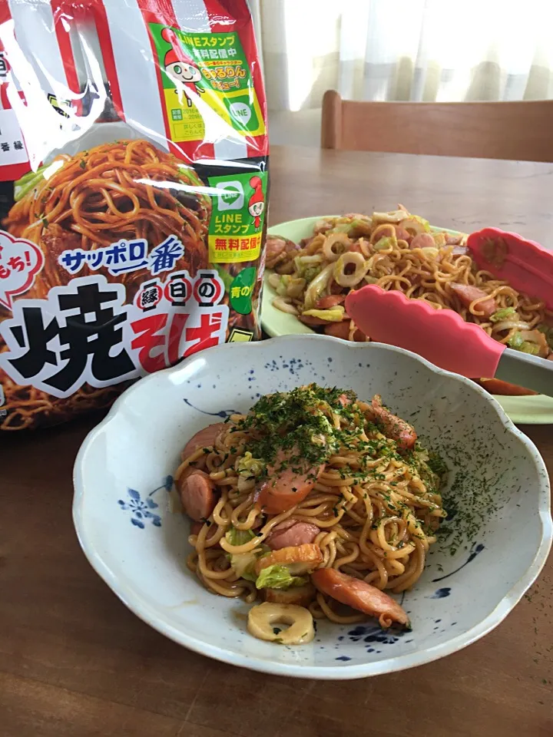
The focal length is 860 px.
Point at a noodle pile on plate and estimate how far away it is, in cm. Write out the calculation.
Location: (311, 501)
Endpoints: (182, 499), (442, 508)
Size in pixels = √((442 − 182)² + (508 − 499)²) = 260 px
True size ≈ 12.0 cm
Distance from the camera = focal length × true size ÷ size in pixels = 860 × 12.0 ÷ 260 = 39.7 cm
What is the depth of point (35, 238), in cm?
39.8
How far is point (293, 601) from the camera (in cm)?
35.9
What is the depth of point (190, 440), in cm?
42.9
